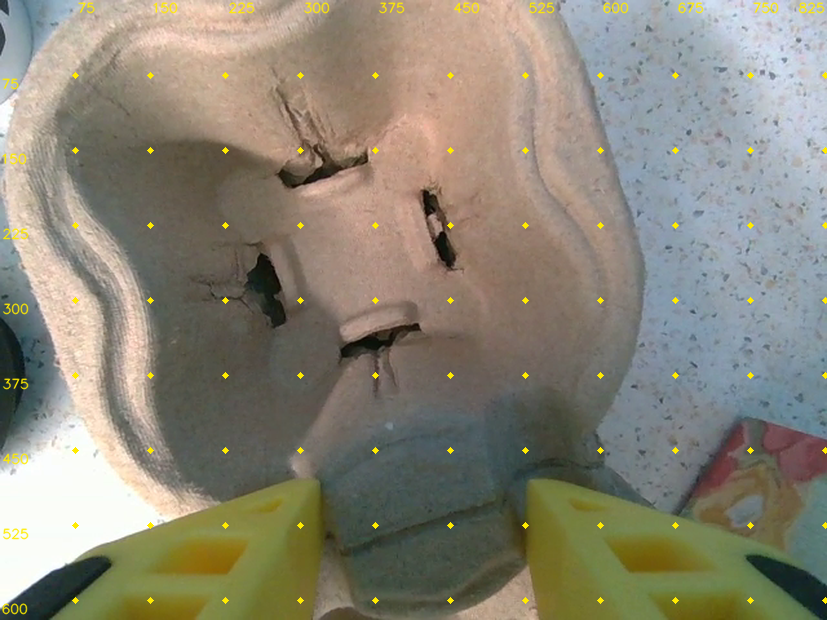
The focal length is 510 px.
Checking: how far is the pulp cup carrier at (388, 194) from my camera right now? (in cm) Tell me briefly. Depth: 13.6 centimeters.
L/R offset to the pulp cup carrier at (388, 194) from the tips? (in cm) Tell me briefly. 0.9 centimeters left.
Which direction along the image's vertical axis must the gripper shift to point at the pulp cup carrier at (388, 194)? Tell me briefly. Up from the camera's view.
